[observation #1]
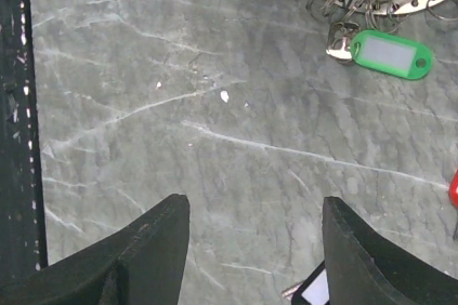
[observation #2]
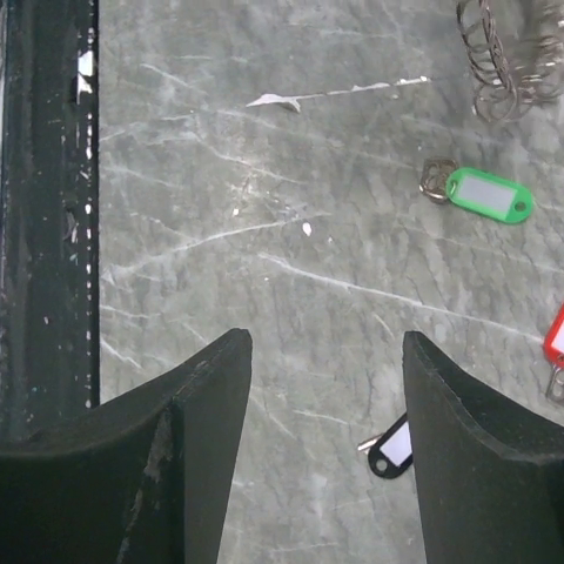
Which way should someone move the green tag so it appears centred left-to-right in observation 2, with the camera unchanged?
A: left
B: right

A

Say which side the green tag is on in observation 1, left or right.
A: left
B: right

B

